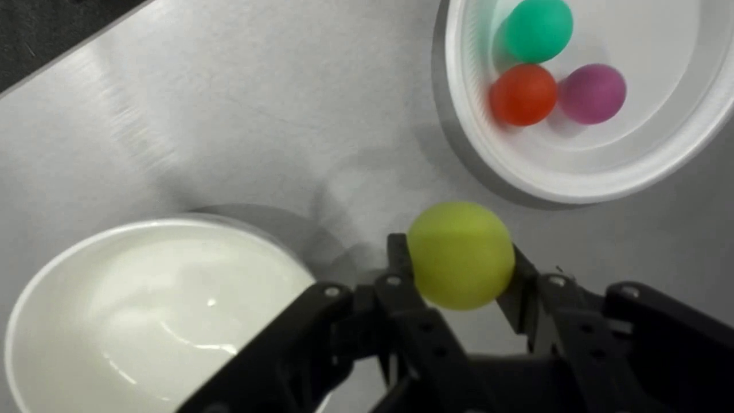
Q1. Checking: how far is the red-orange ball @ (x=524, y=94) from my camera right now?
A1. 254mm.

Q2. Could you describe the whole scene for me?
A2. A black gripper is holding a yellow-green ball above a grey, slightly shiny surface. At the upper right, a white plate holds a green, a red-orange and a purple-pink ball. An empty white bowl sits at the lower left.

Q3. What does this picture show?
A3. It shows a black gripper holding a yellow-green ball between an empty white bowl and a white plate with three colored balls on it.

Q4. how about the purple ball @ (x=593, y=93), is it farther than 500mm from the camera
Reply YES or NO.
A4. NO.

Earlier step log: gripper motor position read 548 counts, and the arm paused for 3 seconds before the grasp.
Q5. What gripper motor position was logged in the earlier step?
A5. The gripper motor position was 548 counts.

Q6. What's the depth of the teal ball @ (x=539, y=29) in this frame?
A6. 245mm.

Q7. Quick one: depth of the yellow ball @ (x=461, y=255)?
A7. 146mm.

